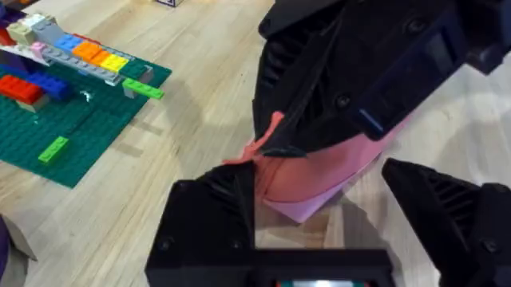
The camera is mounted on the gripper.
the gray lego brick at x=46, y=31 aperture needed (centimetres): 1.9
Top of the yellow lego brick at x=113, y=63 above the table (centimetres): 6.0
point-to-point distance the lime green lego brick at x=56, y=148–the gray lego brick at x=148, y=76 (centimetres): 9.3
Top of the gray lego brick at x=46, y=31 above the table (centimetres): 7.1
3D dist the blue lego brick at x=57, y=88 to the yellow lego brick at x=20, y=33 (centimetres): 4.9
